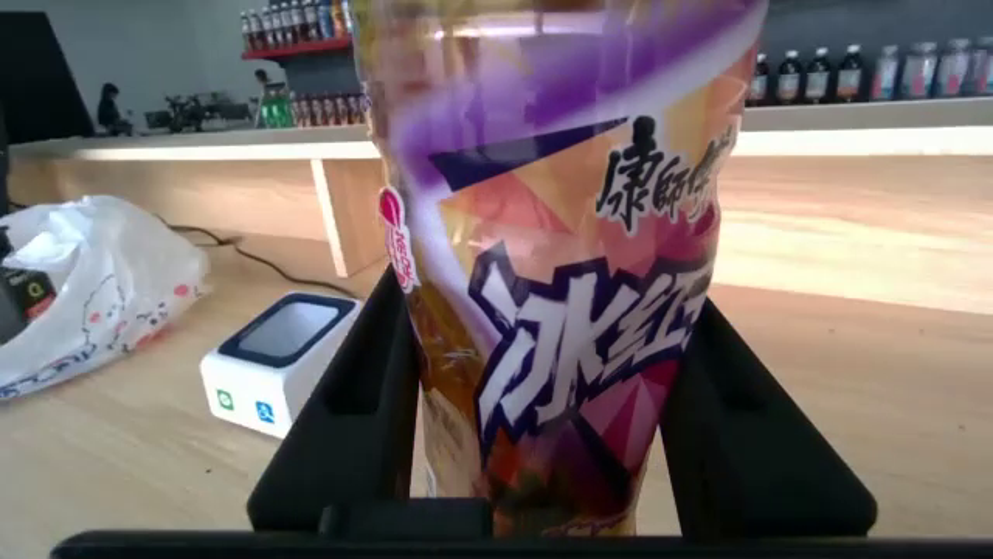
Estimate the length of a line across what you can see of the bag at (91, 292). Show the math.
Actual size ≈ 17.6 cm
Endpoints: (62, 205), (113, 358)
Size in the image = √((113 - 62)² + (358 - 205)²) = 161 px
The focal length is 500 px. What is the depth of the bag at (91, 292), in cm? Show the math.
Depth = focal length × actual size / size in the image = 500 × 17.6 / 161 = 54.7 cm
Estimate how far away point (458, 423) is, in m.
0.092
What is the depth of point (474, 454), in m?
0.092
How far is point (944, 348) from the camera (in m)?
0.409
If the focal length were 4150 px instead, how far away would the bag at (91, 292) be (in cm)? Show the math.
Depth = focal length × actual size / size in the image = 4150 × 17.6 / 161 = 453.7 cm
